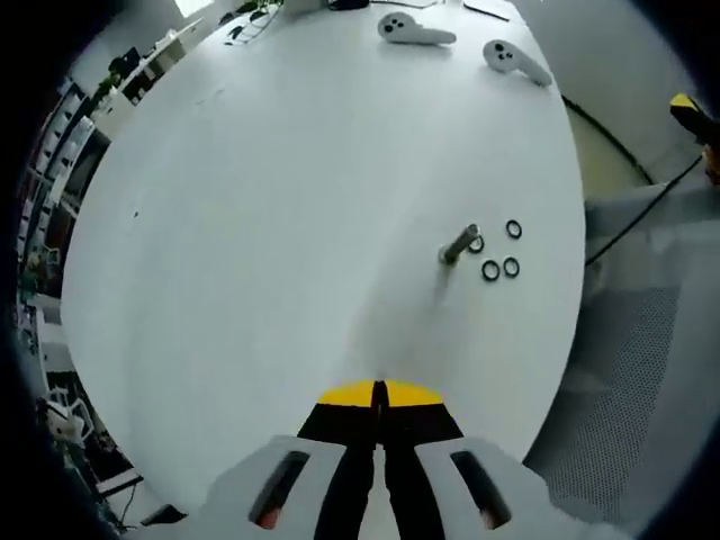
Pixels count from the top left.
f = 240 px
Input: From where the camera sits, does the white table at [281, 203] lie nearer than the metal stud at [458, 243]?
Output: No
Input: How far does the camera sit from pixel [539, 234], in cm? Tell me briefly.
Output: Looking through the camera, pixel [539, 234] is about 19.5 centimeters away.
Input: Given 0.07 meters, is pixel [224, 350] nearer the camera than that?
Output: No
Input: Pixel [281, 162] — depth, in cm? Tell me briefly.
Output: The camera sees pixel [281, 162] at a depth of 21.4 centimeters.
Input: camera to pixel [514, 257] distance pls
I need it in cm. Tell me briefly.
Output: From where the picture was taken, pixel [514, 257] is about 19.1 centimeters away.
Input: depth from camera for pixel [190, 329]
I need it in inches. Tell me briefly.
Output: Seen from the camera, pixel [190, 329] lies at a depth of 7.3 inches.
